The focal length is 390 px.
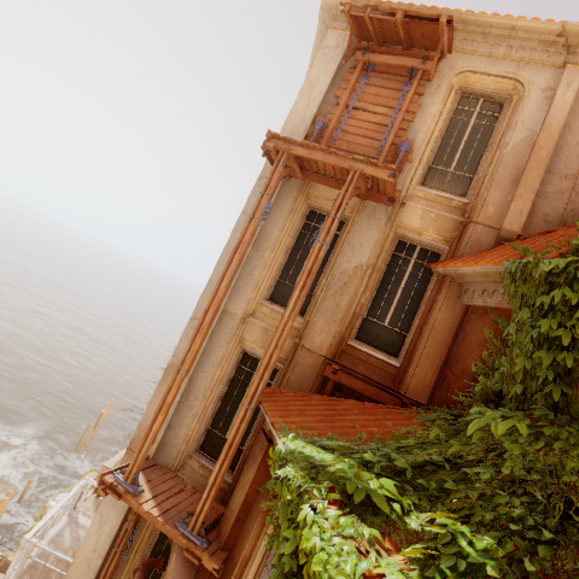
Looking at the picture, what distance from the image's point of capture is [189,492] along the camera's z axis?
8256 millimetres

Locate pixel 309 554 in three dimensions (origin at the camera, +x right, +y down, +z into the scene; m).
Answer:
(0.17, 2.37, 3.66)

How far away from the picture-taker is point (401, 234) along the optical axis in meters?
8.83

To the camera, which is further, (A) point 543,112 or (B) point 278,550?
(A) point 543,112

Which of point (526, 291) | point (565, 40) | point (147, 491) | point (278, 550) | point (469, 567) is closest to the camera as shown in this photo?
point (469, 567)

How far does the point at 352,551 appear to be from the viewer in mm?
3264

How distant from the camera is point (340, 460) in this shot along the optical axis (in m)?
4.76

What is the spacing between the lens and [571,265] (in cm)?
524

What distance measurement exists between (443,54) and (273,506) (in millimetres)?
9944

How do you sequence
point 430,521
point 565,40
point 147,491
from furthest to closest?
point 565,40 > point 147,491 > point 430,521

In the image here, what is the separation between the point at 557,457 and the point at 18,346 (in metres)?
65.7

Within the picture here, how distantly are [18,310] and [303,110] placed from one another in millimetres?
80858

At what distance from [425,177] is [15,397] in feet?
157

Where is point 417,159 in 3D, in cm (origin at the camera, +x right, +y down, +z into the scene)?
(291, -299, 887)

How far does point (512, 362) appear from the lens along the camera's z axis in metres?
5.98

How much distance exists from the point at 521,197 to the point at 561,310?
361 cm

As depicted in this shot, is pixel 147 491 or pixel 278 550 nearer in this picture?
pixel 278 550

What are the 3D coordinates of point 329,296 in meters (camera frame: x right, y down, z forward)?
(0.87, 0.12, 8.67)

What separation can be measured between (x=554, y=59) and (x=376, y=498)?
377 inches

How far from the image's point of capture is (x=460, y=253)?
8213mm

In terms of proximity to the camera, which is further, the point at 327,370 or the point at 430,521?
the point at 327,370

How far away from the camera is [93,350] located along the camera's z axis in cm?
6940

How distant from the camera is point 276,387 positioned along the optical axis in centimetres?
870
